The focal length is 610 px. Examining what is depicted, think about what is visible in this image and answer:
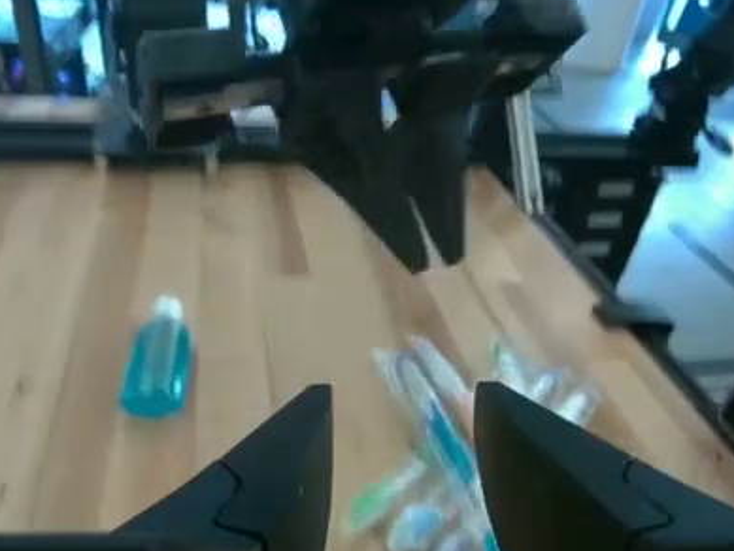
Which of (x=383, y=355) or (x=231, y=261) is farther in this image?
(x=231, y=261)

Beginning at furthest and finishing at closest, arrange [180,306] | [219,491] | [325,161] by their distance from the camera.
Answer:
[180,306], [325,161], [219,491]

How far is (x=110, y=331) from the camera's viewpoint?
403mm

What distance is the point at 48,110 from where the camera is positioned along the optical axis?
0.69 metres

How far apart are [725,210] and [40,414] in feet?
10.13

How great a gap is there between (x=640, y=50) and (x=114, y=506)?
4.47 metres

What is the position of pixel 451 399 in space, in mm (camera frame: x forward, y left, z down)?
(384, -53, 78)

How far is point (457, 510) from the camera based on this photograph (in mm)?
313

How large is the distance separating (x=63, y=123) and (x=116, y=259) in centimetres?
26.4

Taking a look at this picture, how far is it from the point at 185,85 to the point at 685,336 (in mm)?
2057

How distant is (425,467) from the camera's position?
33.6 centimetres

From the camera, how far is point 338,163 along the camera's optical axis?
0.25 metres

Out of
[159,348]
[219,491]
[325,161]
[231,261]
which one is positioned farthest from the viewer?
[231,261]

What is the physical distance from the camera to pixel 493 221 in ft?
1.96

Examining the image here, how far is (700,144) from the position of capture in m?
0.76

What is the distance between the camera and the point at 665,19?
394.9 centimetres

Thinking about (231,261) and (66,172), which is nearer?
(231,261)

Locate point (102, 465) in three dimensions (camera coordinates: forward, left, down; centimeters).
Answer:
(31.4, 13.9, 10.0)

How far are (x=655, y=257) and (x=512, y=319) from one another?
7.053 feet

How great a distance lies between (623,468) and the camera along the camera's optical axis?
72mm

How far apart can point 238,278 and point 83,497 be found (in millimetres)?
209

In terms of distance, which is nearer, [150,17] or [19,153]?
[150,17]

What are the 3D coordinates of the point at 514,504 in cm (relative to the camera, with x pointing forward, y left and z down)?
(8.6, -2.1, 3.3)
